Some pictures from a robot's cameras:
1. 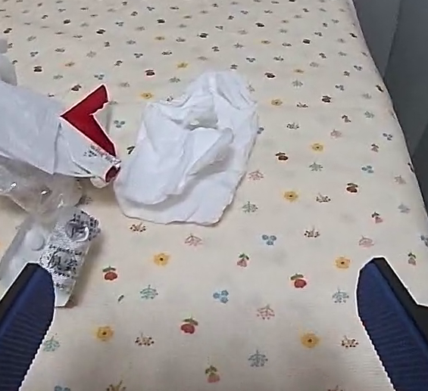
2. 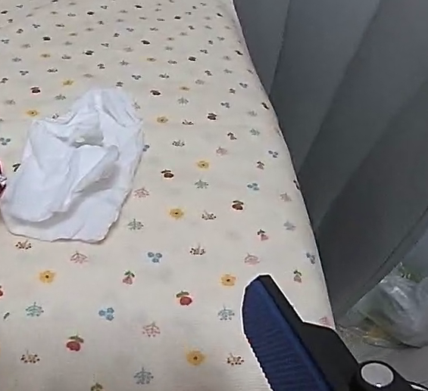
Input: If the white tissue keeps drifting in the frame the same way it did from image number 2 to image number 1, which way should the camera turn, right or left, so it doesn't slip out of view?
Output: right
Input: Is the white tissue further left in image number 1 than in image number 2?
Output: no
